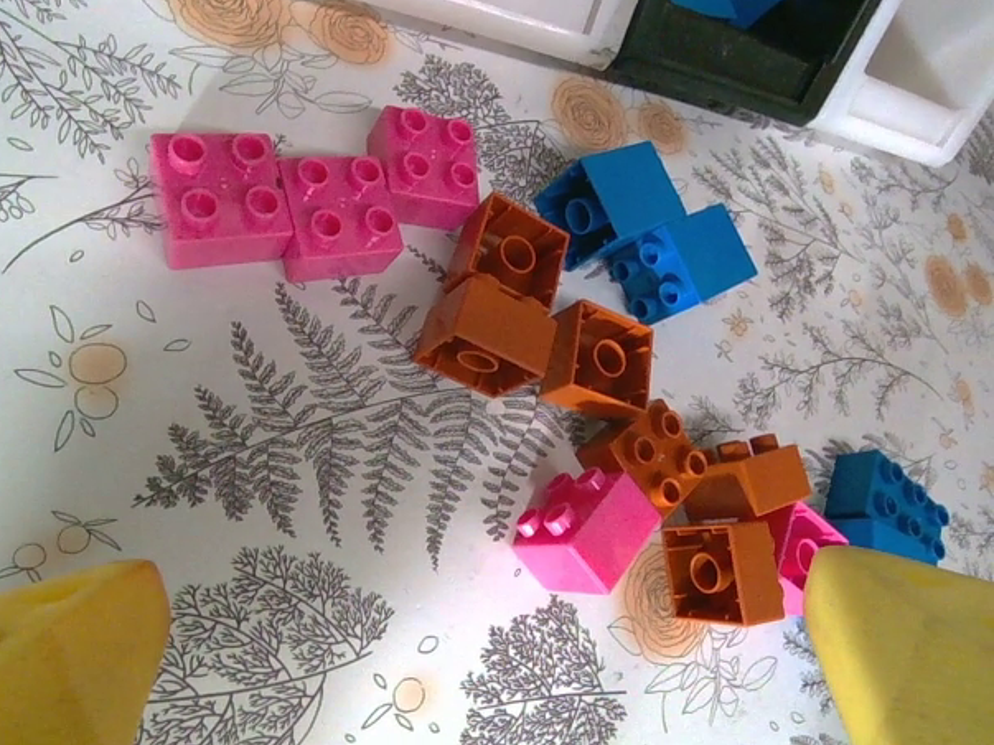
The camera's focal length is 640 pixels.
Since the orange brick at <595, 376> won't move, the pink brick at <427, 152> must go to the right in the image to meet it.
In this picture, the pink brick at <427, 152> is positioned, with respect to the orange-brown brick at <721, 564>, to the left.
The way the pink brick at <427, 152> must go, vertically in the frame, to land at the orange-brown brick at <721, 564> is down.
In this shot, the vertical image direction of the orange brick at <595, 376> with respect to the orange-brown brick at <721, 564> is up.
